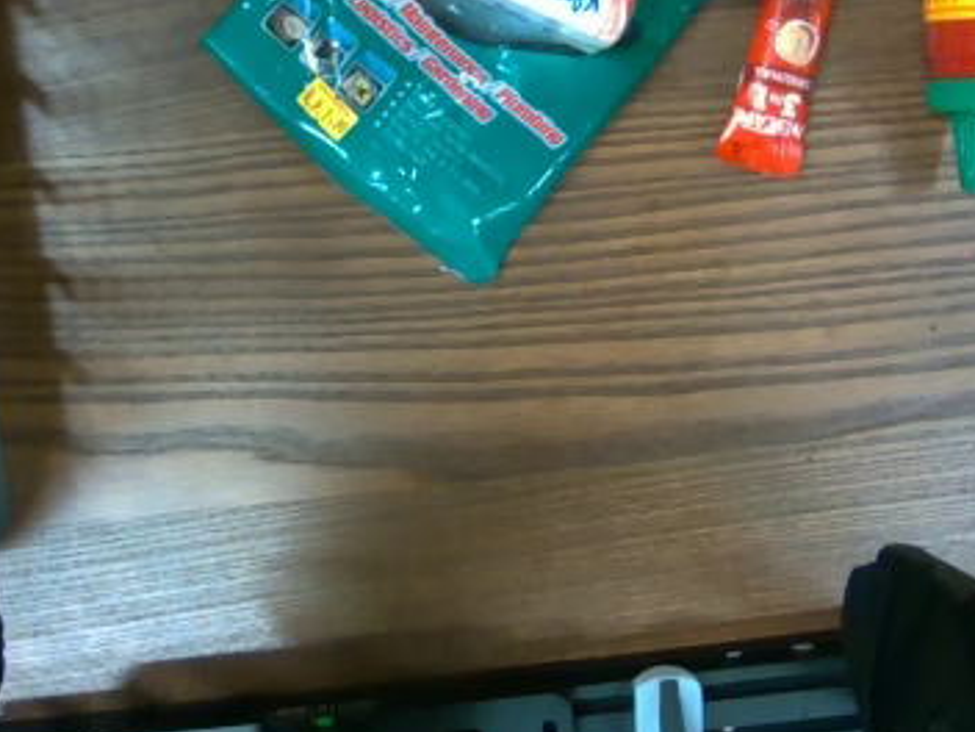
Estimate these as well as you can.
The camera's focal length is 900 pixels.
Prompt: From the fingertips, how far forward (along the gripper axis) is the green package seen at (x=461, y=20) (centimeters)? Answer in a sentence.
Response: The approach-axis offset between the TCP and the green package seen at (x=461, y=20) is 26.3 centimeters.

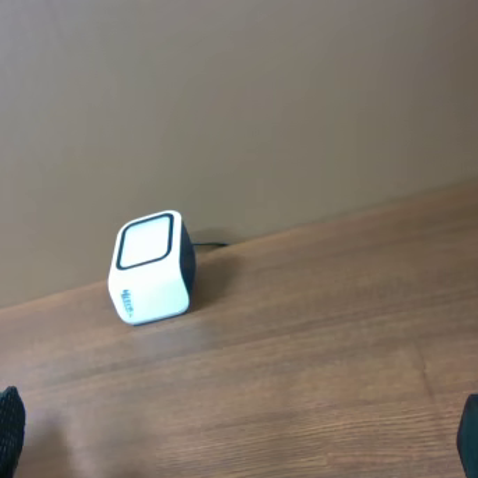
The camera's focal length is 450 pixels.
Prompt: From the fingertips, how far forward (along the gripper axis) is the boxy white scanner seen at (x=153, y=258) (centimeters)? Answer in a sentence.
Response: The approach-axis offset between the TCP and the boxy white scanner seen at (x=153, y=258) is 39.4 centimeters.

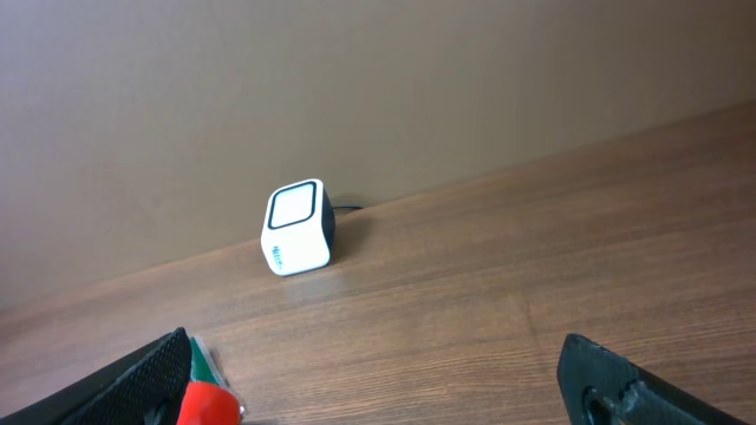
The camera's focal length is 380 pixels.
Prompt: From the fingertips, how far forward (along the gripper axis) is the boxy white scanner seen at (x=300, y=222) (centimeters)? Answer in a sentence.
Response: The approach-axis offset between the TCP and the boxy white scanner seen at (x=300, y=222) is 38.4 centimeters.

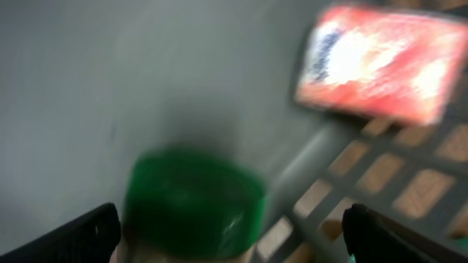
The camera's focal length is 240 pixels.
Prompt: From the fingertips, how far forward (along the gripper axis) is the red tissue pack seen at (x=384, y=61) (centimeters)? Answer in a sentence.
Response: The approach-axis offset between the TCP and the red tissue pack seen at (x=384, y=61) is 6.2 centimeters.

